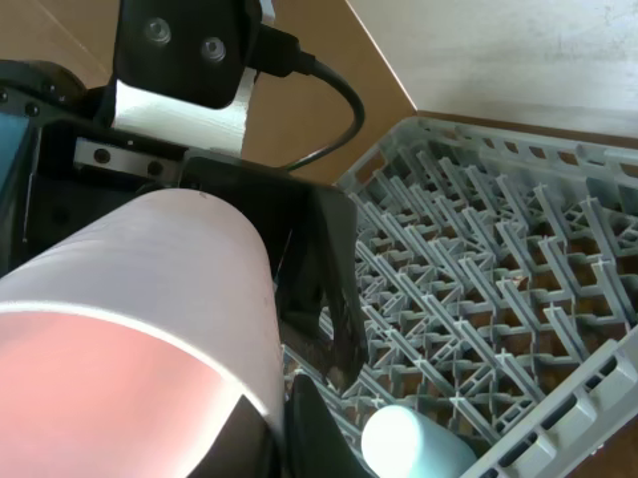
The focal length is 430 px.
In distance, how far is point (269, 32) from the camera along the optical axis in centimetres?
15.2

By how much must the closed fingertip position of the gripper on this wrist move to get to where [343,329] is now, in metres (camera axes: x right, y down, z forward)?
(0.016, -0.007, 0.036)

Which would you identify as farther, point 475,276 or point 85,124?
point 475,276

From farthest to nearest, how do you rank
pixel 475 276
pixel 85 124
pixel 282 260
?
pixel 475 276, pixel 282 260, pixel 85 124

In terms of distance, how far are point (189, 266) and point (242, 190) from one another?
0.277 feet

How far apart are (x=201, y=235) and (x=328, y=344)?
0.059 meters

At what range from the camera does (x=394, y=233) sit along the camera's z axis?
613 millimetres

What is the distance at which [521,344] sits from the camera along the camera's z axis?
1.487 feet

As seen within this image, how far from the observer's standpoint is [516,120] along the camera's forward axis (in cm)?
70.9

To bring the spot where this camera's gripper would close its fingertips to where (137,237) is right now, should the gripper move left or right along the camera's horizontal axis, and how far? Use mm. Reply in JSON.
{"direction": "left", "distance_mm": 30}

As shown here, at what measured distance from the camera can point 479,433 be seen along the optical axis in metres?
0.413

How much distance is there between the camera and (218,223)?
0.385ft

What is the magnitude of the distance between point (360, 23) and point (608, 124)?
0.481 metres

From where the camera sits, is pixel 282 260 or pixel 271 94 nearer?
pixel 282 260

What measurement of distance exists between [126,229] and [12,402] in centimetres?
4.9

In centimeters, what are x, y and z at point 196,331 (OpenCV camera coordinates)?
(-2.0, 1.5, 6.7)

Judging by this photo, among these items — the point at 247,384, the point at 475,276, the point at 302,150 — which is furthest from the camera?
the point at 302,150

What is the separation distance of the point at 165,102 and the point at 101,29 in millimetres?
693

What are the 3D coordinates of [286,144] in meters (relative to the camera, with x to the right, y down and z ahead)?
(-0.066, -0.187, 0.848)

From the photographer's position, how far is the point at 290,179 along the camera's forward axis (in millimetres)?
172

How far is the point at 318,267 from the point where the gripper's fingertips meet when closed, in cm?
6.7

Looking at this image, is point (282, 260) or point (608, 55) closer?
point (282, 260)

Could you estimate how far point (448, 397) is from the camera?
1.475 feet

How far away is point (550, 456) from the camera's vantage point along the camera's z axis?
32.6 cm

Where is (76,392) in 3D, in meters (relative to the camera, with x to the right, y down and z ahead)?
(-0.063, 0.040, 0.106)

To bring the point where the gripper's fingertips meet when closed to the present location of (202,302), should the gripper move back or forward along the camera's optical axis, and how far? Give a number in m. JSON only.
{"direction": "back", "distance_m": 0.018}

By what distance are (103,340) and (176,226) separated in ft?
0.134
